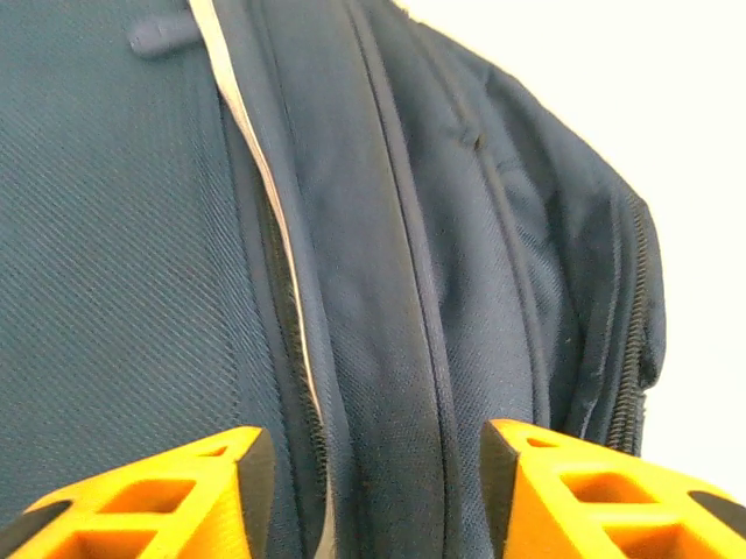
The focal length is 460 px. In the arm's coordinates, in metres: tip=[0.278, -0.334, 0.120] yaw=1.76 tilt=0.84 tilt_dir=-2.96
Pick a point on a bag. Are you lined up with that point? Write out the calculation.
Bag: at (470, 262)
Going straight down, the gripper lands at: (371, 446)
Offset right in the picture ≈ 0.031 m
Offset up in the picture ≈ 0.053 m
Picture right, in the arm's axes = (cos(yaw), sin(yaw)) = (cos(1.76), sin(1.76)) = (-0.188, 0.982)
Picture up, in the arm's axes = (-sin(yaw), cos(yaw)) = (-0.982, -0.188)
Move = offset right * picture right + offset up * picture up = 0.031 * (-0.188, 0.982) + 0.053 * (-0.982, -0.188) = (-0.058, 0.020) m
New position = tip + move = (0.278, -0.334) + (-0.058, 0.020) = (0.220, -0.314) m
Distance to move = sqrt((-0.058)^2 + 0.020^2) = 0.061 m
Lined up (within 0.02 m)? 0.061 >= 0.02, so no
